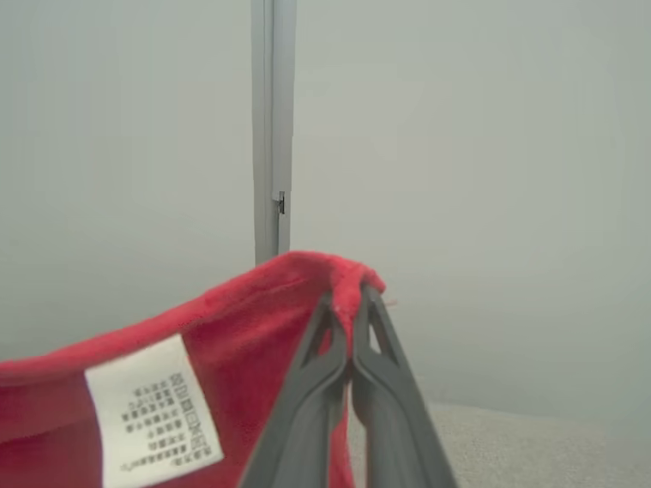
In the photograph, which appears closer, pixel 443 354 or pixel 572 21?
pixel 572 21

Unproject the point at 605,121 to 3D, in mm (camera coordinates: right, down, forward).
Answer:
(357, -157, 527)

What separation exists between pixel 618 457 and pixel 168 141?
69.2cm

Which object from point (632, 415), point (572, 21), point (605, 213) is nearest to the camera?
point (572, 21)

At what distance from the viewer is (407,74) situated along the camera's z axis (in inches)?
21.98

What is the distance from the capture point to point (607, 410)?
652mm

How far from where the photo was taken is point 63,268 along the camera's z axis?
0.781 meters

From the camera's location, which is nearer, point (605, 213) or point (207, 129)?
point (605, 213)

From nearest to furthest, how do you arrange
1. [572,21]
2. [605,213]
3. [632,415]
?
1. [572,21]
2. [605,213]
3. [632,415]

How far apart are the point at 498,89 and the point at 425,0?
0.469 feet

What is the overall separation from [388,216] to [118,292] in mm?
507

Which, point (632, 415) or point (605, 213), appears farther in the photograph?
point (632, 415)

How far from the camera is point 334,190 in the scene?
2.066 feet

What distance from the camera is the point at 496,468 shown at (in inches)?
13.59

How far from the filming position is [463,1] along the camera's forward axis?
1.701 ft

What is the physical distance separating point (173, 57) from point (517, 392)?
2.428 feet

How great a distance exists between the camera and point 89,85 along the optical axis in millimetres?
660

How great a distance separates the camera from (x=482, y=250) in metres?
0.612

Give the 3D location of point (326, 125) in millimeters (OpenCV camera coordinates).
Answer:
(1, -166, 601)

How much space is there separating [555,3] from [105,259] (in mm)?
777

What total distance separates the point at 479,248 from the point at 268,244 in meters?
0.329

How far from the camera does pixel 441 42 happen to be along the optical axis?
538mm

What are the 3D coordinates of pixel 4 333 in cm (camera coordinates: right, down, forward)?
(-65.0, 18.1, 86.2)
